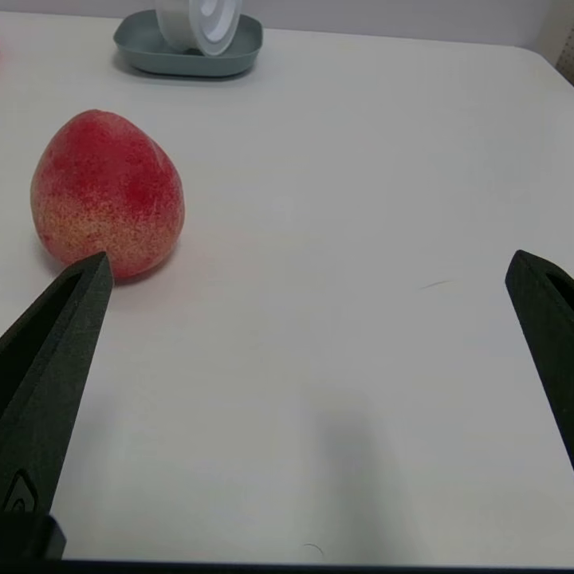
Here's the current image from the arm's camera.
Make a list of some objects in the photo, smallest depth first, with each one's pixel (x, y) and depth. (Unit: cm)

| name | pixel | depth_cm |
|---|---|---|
| red peach | [100, 182] | 21.7 |
| gray plastic tray | [139, 39] | 50.0 |

